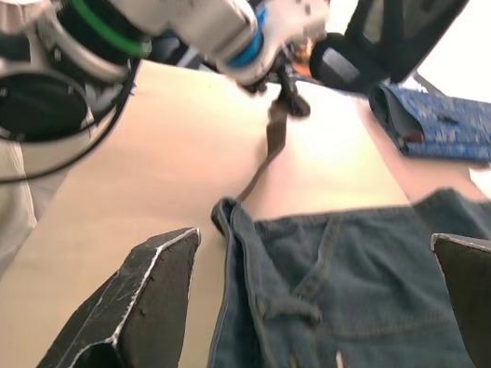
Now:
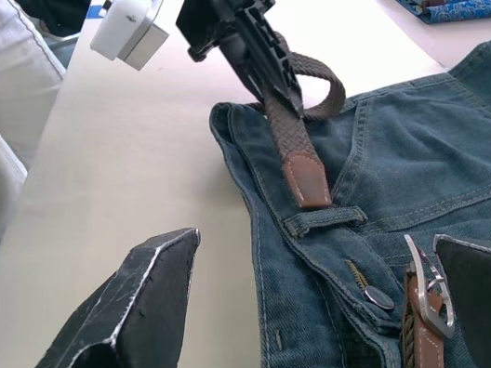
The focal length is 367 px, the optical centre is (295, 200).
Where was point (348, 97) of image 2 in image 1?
[323, 212]
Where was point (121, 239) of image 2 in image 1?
hidden
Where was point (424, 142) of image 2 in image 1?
[376, 266]
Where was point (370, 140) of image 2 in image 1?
[333, 255]
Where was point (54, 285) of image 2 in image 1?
[34, 338]
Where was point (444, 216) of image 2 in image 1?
[376, 337]
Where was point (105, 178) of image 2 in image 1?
[101, 246]
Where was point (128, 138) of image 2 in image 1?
[129, 213]
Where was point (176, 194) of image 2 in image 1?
hidden
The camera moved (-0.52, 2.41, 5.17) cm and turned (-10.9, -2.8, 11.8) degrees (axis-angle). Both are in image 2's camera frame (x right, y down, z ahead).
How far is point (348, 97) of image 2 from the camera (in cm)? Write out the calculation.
Match in image 1: (323, 212)
Lens distortion: small
Corrected for the turn = (323, 212) rotated by (10.9, 2.8, -11.8) degrees = (336, 134)
Parallax in y = 134 - 97 = 37 px
Pixels from centre = 134 - 200 = -66 px
Depth = (focal length × move down - pixels from centre × move ahead) / parallax = (367 × 2.41 - (-66) × 5.17) / 37 = (884.47 - (-341.22)) / 37 = 1225.69 / 37 = 33.1 cm
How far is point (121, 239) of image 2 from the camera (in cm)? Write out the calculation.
Match in image 1: hidden, so can't triangulate
Depth by eye ≈ 20.8 cm
